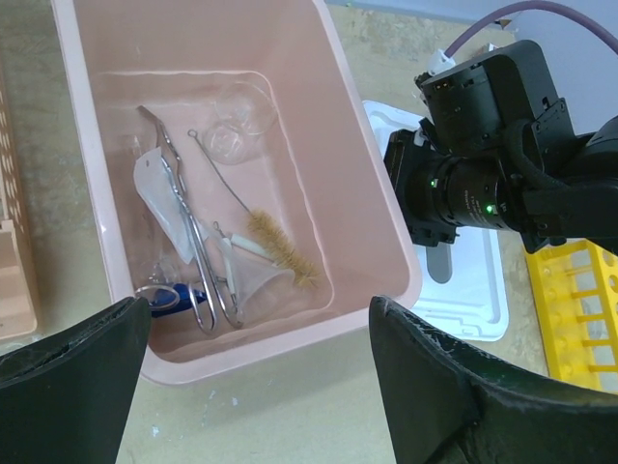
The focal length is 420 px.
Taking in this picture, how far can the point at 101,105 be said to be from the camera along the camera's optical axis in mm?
380

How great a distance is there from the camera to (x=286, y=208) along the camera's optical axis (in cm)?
43.9

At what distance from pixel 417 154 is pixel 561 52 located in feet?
1.743

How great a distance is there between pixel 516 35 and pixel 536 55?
2.051 feet

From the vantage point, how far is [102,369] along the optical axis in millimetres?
105

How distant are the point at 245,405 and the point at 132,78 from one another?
31.8 centimetres

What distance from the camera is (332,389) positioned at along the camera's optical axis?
412mm

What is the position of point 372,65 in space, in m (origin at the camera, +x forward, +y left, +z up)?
(0.579, -0.085, 0.229)

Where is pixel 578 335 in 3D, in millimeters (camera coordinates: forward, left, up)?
(575, -359, -139)

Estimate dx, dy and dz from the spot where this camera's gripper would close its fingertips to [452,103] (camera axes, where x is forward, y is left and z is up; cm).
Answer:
(12.7, -11.0, 10.9)

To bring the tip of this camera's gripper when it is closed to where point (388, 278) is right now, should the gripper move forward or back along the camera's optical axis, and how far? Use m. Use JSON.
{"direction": "forward", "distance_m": 0.184}

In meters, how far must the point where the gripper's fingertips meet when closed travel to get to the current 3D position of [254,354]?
0.106

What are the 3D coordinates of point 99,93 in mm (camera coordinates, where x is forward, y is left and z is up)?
(371, 194, 129)

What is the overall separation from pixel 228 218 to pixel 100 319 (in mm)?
304

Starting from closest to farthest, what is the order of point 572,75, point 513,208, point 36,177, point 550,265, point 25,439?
point 25,439
point 513,208
point 36,177
point 550,265
point 572,75

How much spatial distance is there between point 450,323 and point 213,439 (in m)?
0.300

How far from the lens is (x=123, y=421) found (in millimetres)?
119

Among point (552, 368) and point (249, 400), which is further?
point (552, 368)

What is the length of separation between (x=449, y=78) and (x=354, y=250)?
0.516 ft

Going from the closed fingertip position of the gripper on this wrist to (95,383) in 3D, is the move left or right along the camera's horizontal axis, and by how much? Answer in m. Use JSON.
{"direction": "left", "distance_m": 0.035}

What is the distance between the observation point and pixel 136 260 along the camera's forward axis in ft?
1.179

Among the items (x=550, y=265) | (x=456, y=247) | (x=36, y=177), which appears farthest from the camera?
(x=550, y=265)

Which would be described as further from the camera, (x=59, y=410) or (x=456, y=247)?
(x=456, y=247)

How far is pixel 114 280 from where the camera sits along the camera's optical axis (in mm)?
221

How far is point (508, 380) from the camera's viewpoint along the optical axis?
77 mm

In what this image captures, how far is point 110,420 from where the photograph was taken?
11.0 centimetres

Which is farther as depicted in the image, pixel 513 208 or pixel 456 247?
pixel 456 247
